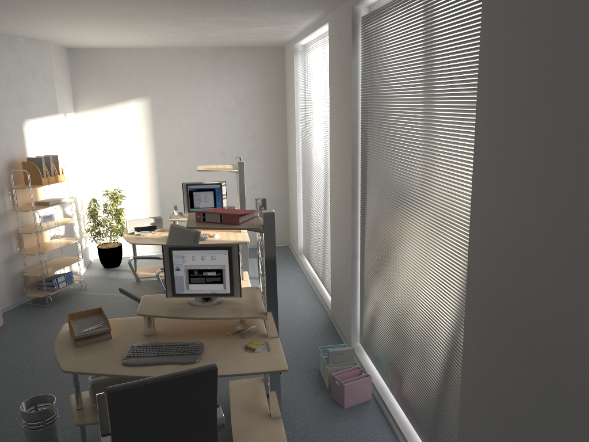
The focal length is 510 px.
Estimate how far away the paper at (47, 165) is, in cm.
589.0
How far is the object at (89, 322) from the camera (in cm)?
341.3
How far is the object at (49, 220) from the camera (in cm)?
593.1
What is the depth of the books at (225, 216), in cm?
337.0
